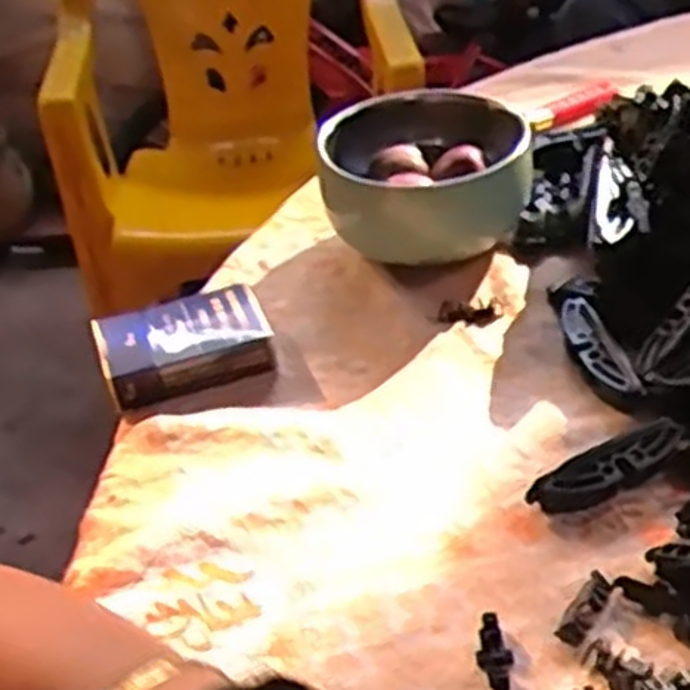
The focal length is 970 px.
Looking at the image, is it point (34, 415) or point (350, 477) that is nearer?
point (350, 477)

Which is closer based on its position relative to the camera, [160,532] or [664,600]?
[664,600]

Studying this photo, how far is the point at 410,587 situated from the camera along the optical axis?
0.40 m

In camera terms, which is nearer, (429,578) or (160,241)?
(429,578)

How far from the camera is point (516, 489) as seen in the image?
17.08 inches

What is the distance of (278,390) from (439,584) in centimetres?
14.7

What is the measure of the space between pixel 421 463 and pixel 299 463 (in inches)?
2.29

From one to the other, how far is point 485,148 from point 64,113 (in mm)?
970

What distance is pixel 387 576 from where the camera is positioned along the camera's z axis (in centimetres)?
40.4

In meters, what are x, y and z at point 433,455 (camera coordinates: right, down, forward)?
(0.042, 0.053, 0.460)

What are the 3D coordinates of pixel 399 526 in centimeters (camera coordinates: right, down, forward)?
(2.4, 8.0, 42.6)

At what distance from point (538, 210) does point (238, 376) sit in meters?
0.21

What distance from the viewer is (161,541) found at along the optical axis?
422mm

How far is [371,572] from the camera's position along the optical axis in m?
0.41

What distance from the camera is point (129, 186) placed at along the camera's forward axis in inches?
63.72

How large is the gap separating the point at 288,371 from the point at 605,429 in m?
0.16

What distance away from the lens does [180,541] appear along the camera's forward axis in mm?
420

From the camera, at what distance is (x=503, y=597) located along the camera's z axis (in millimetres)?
393

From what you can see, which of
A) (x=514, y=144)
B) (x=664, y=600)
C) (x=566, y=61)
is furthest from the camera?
(x=566, y=61)

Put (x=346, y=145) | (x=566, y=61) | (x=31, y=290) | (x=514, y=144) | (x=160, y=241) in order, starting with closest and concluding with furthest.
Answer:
1. (x=514, y=144)
2. (x=346, y=145)
3. (x=566, y=61)
4. (x=160, y=241)
5. (x=31, y=290)

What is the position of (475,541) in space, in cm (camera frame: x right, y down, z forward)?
(5.6, 8.5, 41.6)

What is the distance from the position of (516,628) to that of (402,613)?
0.04 meters

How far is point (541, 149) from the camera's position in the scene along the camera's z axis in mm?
612
